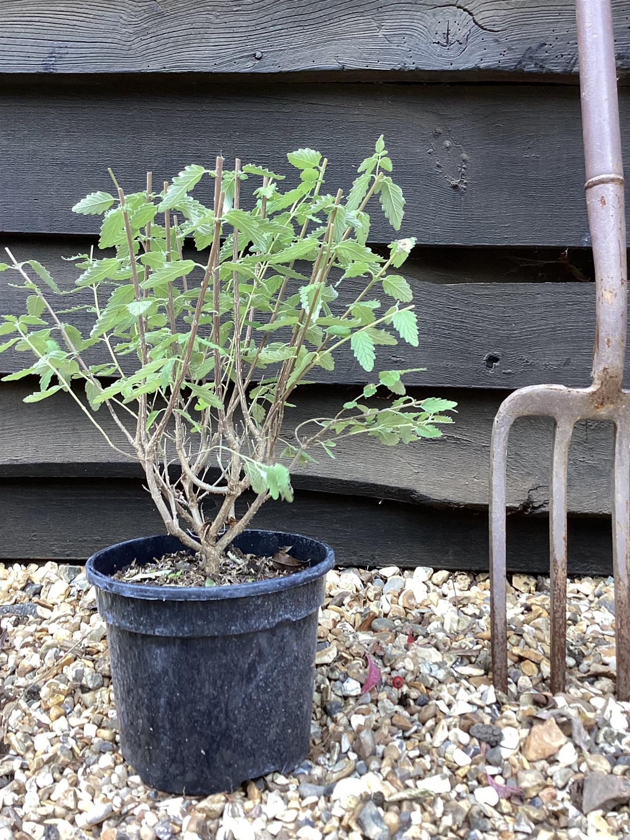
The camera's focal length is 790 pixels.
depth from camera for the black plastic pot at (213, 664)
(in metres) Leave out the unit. 0.657
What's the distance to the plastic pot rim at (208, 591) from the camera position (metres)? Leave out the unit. 0.637
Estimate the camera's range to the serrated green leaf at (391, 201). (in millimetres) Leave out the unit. 647
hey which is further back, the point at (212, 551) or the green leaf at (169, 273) point at (212, 551)
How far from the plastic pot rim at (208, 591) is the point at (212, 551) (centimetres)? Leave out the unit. 8.5
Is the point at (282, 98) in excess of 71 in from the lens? nope
